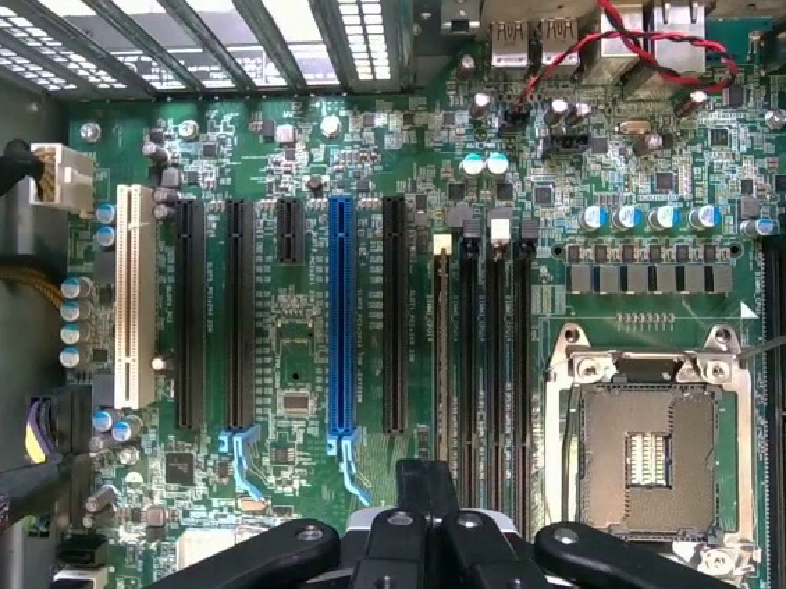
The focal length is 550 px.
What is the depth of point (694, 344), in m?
0.21
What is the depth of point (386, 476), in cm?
21.5
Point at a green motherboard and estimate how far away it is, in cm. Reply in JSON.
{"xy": [297, 347], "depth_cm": 21.9}
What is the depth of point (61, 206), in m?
0.21
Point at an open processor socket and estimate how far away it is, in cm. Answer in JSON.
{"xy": [651, 451], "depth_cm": 20.8}
